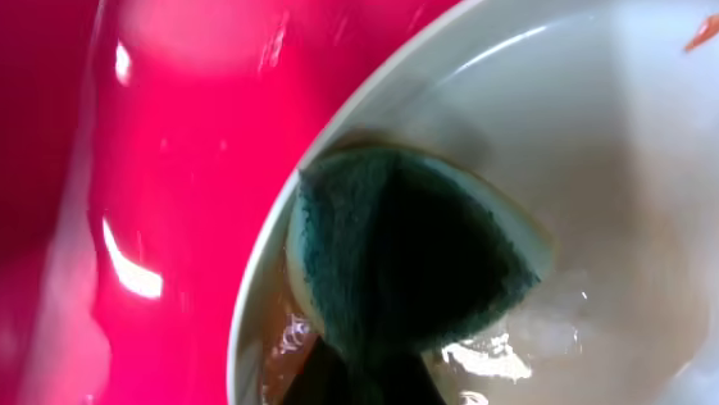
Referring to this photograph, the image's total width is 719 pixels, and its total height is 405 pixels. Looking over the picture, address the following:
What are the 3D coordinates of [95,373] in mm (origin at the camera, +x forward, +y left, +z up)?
(105, 66, -43)

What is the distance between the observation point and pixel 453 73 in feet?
0.32

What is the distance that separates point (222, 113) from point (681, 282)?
0.484 ft

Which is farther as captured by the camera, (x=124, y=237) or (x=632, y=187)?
(x=632, y=187)

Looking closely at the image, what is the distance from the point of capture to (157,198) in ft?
0.29

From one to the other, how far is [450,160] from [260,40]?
5.2 centimetres

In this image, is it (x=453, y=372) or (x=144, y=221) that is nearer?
(x=144, y=221)

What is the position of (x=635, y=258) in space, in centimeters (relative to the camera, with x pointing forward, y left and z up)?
(12.7, -8.6, -1.7)

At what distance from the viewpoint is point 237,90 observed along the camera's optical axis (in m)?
0.08

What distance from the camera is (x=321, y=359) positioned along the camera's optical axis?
76 mm

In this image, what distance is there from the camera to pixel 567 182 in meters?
0.11

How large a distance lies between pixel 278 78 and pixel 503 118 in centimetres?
5.5

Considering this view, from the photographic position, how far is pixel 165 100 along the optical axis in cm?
8.3

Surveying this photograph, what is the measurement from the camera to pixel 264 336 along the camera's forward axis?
0.11 meters

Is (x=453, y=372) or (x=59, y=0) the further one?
(x=453, y=372)

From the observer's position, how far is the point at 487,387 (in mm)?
131

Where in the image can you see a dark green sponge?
(403,259)
